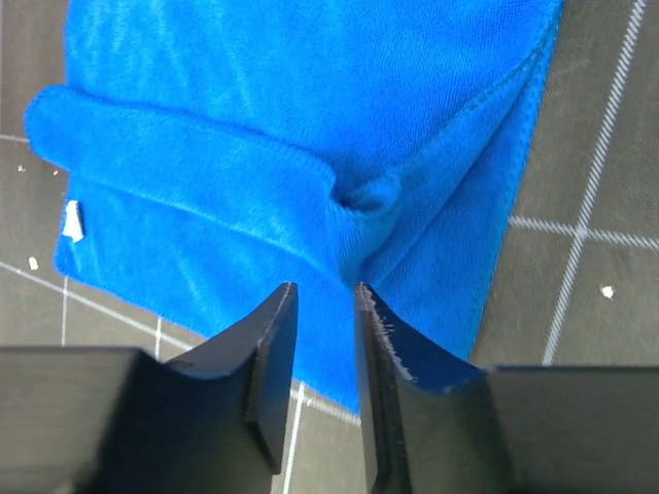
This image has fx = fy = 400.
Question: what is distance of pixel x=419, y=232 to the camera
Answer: 16.7 cm, roughly.

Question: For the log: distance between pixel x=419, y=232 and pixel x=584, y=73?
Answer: Straight line: 8.2 cm.

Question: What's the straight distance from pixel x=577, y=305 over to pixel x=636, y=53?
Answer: I get 9.0 cm.

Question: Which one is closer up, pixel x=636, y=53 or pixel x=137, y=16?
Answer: Pixel x=636, y=53 is nearer.

